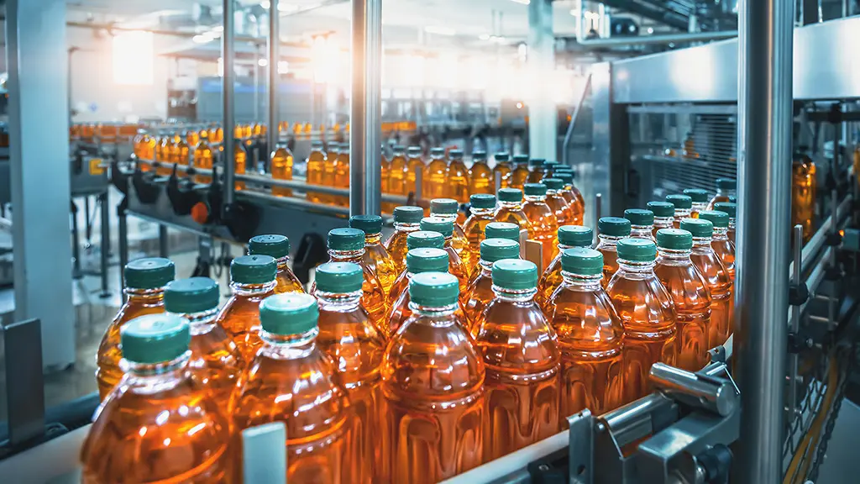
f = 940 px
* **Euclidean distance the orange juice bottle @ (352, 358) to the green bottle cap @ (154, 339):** 19.9 cm.
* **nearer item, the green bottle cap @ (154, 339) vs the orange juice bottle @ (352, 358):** The green bottle cap.
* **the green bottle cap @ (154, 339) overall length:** 4.6 cm.
